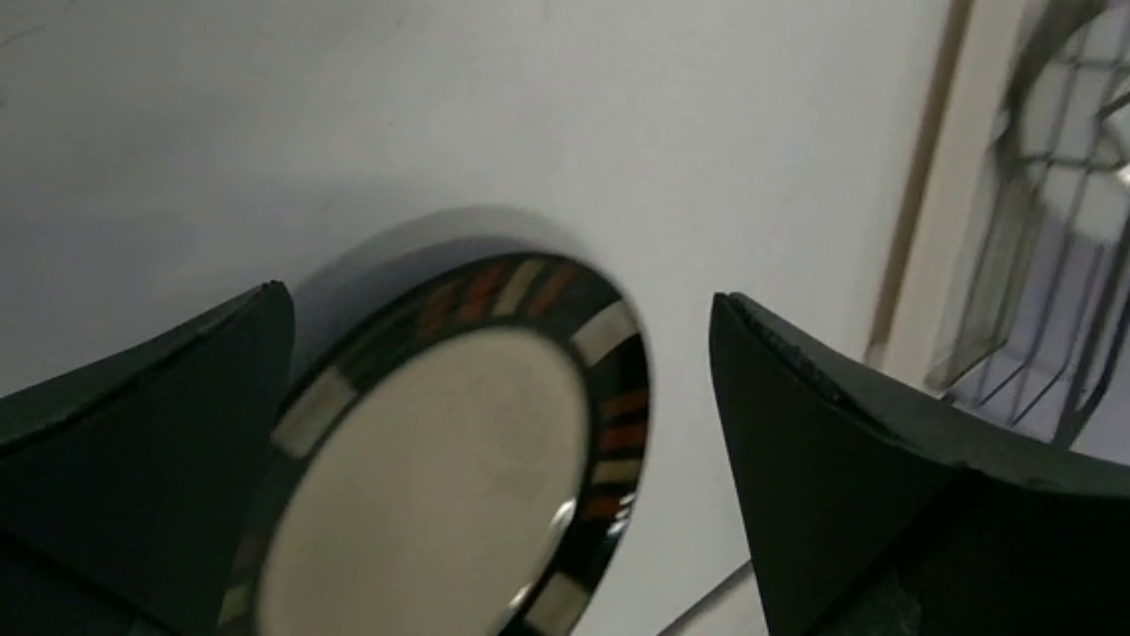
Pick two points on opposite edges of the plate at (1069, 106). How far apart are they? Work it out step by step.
Physical size ≈ 18.0 cm
Edge pixels: (1060, 220), (1120, 6)
Size in the image = √((1120 - 1060)² + (220 - 6)²) = 222 px
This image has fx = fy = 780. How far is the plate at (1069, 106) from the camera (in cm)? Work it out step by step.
Depth = focal length · physical size / size in the image = 780 · 18.0 / 222 = 63.2 cm
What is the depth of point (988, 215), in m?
0.663
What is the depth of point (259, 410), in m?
0.133
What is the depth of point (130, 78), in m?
0.189
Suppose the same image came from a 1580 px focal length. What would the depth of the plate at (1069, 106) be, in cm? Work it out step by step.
Depth = focal length · physical size / size in the image = 1580 · 18.0 / 222 = 128.1 cm
